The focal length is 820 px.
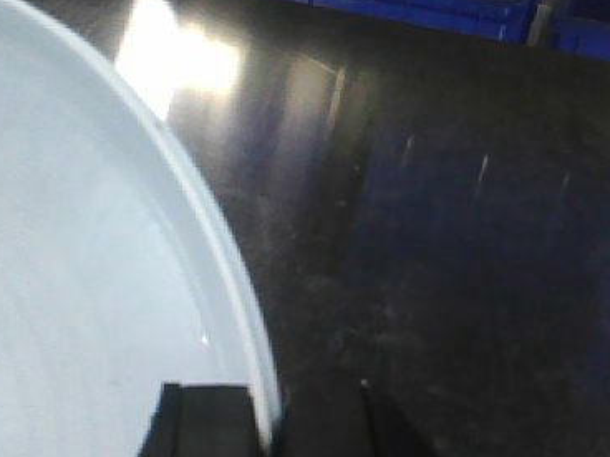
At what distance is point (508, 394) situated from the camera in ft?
1.296

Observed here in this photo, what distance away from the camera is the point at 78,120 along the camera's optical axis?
146 mm

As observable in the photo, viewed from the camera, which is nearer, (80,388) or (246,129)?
(80,388)

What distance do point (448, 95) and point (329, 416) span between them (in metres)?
0.443

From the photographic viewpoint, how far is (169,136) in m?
0.128

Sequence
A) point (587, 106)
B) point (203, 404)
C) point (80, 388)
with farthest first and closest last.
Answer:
point (587, 106)
point (80, 388)
point (203, 404)

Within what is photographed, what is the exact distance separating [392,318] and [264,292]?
0.222ft

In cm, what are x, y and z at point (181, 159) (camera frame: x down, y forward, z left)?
(-1.1, 12.6, 1.9)

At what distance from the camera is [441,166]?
48.6 centimetres

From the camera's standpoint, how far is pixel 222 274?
12.1 cm

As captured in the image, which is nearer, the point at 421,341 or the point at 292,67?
the point at 421,341

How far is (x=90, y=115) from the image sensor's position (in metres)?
0.144

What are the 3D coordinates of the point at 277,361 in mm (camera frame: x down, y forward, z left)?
(65, 402, 13)

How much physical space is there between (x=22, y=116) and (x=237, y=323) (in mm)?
65

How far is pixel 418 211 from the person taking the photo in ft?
1.529

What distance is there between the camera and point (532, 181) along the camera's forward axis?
475 millimetres

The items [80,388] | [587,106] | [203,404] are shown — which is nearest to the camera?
[203,404]

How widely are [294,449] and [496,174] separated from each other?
1.321ft

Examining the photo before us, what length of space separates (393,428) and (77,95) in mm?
83

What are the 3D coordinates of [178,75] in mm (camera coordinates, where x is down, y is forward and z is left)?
(-103, 544, 85)

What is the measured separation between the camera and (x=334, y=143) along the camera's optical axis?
0.500 metres

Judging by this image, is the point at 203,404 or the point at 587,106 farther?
the point at 587,106

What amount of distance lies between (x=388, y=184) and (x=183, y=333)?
1.142 feet
